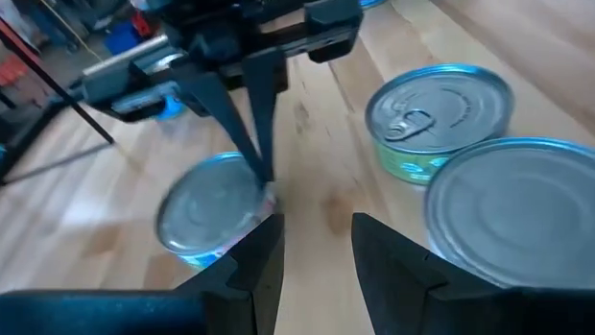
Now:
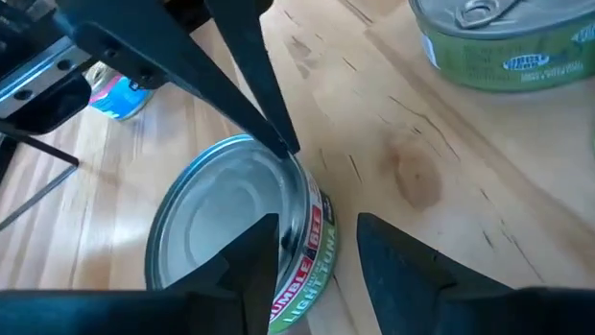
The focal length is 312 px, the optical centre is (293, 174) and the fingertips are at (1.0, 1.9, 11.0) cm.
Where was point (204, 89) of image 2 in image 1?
[229, 131]
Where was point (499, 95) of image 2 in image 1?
[400, 181]
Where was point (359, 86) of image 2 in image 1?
[329, 150]
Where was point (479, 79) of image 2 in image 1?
[391, 169]
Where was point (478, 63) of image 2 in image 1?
[390, 160]
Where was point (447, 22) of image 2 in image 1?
[378, 132]
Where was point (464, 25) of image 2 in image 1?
[385, 137]
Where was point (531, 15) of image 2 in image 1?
[421, 142]
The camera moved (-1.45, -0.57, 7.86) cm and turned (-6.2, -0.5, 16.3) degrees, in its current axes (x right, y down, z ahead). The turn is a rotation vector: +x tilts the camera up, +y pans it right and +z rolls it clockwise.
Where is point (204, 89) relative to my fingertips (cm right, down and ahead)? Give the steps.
Same point in image 1: (229, 131)
Lens distortion: small
Without the rotation = (229, 131) rotated by (6.2, 0.5, -16.3) degrees = (216, 116)
Parallax in y = 116 - 89 = 27 px
Pixels from centre = 116 - 174 = -58 px
Depth = (focal length * move down - pixels from centre * move ahead) / parallax = (312 * (-0.57) - (-58) * 7.86) / 27 = (-177.84 - (-455.88)) / 27 = 278.04 / 27 = 10.3 cm
Right of the camera = (x - centre x) * depth / focal length = (204 - 293) * 10.3 / 312 = -2.9 cm
Down from the camera = (y - centre y) * depth / focal length = (89 - 174) * 10.3 / 312 = -2.8 cm
From the fingertips = (right, down, depth) - fingertips = (-2.9, -2.8, 10.3) - (1.0, 1.9, 11.0) = (-3.9, -4.7, -0.7) cm
Would the fingertips close on that exact spot? no
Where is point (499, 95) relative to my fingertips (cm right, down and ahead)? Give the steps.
Same point in image 1: (400, 181)
Lens distortion: small
Without the rotation = (400, 181) rotated by (6.2, 0.5, -16.3) degrees = (397, 116)
Parallax in x = 397 - 499 = -102 px
Pixels from centre = 397 - 293 = 104 px
Depth = (focal length * move right - pixels from centre * move ahead) / parallax = (312 * (-1.45) - 104 * 7.86) / (-102) = (-452.4 - 817.44) / (-102) = -1269.84 / (-102) = 12.4 cm
Right of the camera = (x - centre x) * depth / focal length = (499 - 293) * 12.4 / 312 = 8.2 cm
Down from the camera = (y - centre y) * depth / focal length = (95 - 174) * 12.4 / 312 = -3.1 cm
From the fingertips = (right, down, depth) - fingertips = (8.2, -3.1, 12.4) - (1.0, 1.9, 11.0) = (7.2, -5.0, 1.4) cm
Would the fingertips close on that exact spot? no
